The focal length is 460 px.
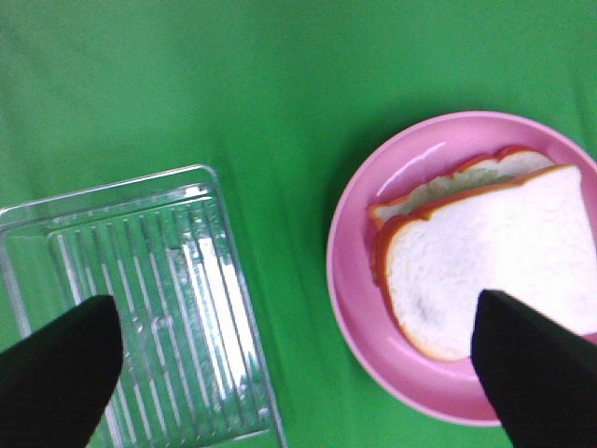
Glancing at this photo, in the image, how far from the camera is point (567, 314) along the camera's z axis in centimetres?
29.2

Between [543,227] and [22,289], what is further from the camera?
[22,289]

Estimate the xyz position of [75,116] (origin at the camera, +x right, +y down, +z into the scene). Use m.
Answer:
(-0.152, -0.060, 0.319)

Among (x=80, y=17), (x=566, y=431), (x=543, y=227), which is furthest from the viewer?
(x=80, y=17)

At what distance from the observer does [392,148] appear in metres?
0.309

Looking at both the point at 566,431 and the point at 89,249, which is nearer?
the point at 566,431

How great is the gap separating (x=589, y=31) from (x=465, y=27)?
93 mm

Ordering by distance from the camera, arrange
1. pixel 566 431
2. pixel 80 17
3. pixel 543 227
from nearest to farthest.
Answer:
pixel 566 431 < pixel 543 227 < pixel 80 17

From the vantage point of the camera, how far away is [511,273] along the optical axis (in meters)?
0.285

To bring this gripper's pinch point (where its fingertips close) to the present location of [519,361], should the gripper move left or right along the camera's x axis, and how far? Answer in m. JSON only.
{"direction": "right", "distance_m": 0.048}

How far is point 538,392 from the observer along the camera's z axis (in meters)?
0.094

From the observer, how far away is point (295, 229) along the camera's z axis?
330 millimetres

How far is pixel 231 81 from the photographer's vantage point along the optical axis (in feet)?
1.068

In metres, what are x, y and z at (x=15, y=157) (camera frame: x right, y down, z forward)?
(-0.192, -0.032, 0.317)

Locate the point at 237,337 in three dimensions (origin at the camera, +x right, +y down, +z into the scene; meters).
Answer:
(-0.042, 0.095, 0.328)

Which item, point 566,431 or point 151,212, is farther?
point 151,212

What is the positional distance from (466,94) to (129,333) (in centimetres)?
29.5

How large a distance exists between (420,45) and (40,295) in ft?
1.049

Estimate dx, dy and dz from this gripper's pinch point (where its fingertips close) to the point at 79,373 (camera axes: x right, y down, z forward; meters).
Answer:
(-0.046, 0.004, -0.022)

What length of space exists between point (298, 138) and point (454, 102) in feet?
0.382

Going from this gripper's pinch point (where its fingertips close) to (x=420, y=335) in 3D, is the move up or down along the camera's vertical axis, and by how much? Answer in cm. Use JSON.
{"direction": "down", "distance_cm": 5.0}

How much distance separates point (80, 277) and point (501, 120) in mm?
305

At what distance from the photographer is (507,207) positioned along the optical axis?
0.282m

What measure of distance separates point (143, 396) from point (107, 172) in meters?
0.158

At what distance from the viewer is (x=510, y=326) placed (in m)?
0.103

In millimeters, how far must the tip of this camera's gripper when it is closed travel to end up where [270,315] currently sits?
216

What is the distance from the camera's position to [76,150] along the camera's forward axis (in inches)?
12.60
